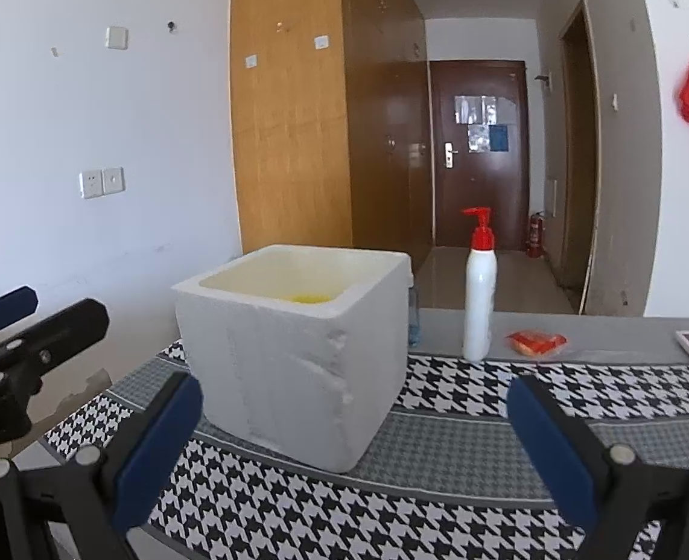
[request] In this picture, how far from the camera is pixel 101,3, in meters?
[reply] 0.791
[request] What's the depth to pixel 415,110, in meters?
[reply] 2.788
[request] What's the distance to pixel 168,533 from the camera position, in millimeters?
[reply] 227
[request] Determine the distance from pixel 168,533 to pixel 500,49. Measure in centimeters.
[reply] 422.3
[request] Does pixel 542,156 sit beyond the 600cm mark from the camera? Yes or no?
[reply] No.
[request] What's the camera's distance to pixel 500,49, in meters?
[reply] 3.052
